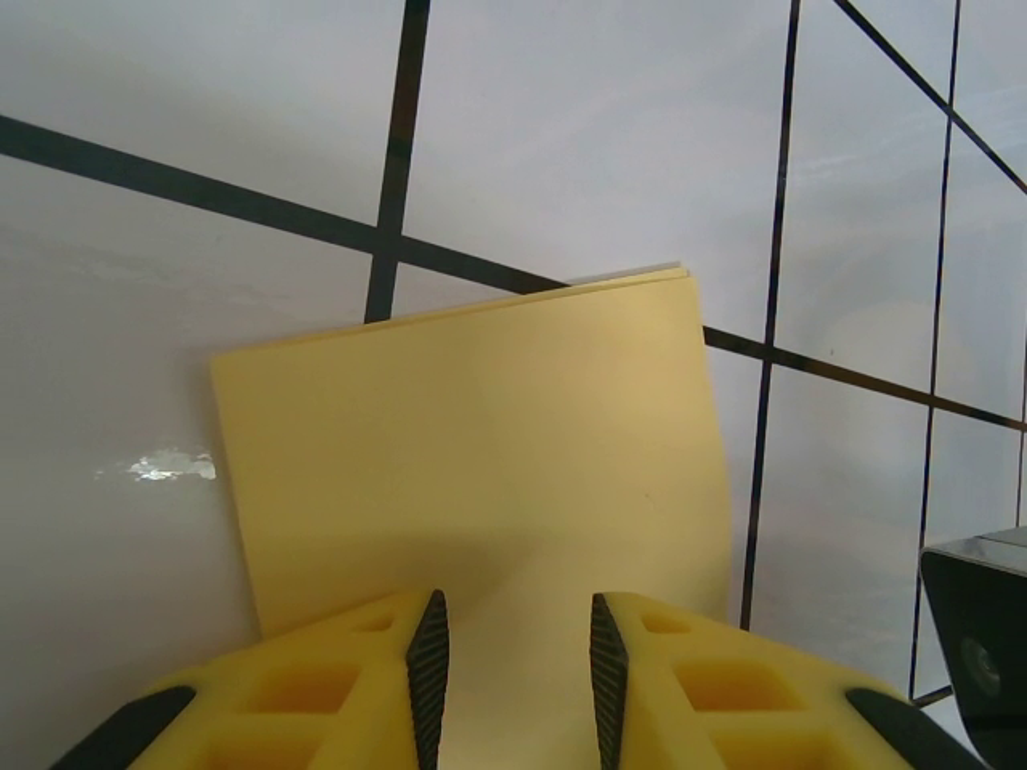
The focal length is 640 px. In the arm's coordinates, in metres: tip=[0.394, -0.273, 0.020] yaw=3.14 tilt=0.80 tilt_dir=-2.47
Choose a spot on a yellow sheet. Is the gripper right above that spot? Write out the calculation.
Yellow sheet: pixel (515, 456)
Where the gripper would land: (479, 602)
Gap right in the image ≈ 0.007 m
Gap up in the image ≈ 0.023 m
Image right, in the arm's axes = (cos(yaw), sin(yaw)) = (cos(3.14), sin(3.14)) = (-1.000, 0.002)
Image up, in the arm's axes = (-sin(yaw), cos(yaw)) = (-0.002, -1.000)
Move = gap right × image right + gap up × image up = 0.007 × (-1.000, 0.002) + 0.023 × (-0.002, -1.000) = (-0.007, -0.023) m
Target = tip + move = (0.394, -0.273) + (-0.007, -0.023) = (0.387, -0.296) m
Distance to move = √((-0.007)² + (-0.023)²) = 0.024 m
Lined up (within 0.02 m)? 0.024 ≥ 0.02, so no
